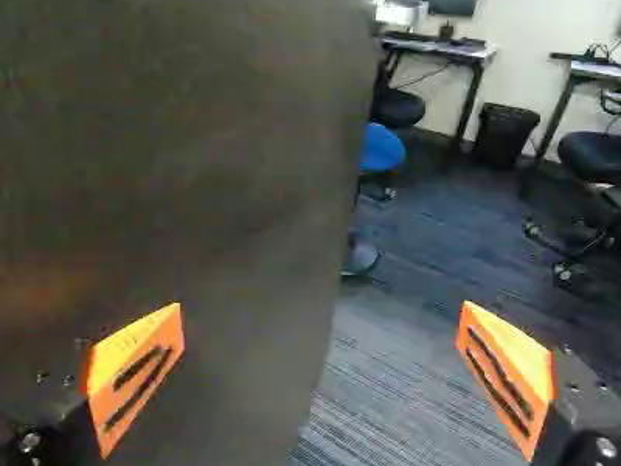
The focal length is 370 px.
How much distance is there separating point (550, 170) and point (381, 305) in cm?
202.0

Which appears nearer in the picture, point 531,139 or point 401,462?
point 401,462

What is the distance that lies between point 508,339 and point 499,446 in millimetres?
1115

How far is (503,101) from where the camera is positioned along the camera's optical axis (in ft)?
8.722

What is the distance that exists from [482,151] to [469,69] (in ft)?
2.007

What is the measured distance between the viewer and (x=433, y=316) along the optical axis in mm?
1402

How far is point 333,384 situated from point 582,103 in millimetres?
2498

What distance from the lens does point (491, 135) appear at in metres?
2.580

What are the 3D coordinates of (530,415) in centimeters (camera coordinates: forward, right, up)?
(12.4, 7.4, -6.1)

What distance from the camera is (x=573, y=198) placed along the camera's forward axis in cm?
235.3

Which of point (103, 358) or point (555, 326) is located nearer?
point (103, 358)

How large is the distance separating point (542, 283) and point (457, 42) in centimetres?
177.8

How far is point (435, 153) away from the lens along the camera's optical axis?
2.792 meters

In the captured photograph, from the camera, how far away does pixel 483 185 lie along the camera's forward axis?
240.7 cm

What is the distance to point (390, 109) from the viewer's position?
1.858 meters

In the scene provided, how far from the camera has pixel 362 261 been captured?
1512 mm

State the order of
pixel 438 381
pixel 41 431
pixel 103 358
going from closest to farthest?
pixel 41 431 < pixel 103 358 < pixel 438 381

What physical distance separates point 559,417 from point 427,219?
1959mm

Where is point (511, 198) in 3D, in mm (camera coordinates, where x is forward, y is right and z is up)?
(2289, 1248, 219)

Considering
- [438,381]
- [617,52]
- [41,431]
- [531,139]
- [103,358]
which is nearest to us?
[41,431]

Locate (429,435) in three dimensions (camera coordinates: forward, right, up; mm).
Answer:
(1023, 327, -559)

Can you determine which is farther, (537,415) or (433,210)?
(433,210)

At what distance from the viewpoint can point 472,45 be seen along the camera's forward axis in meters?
2.486
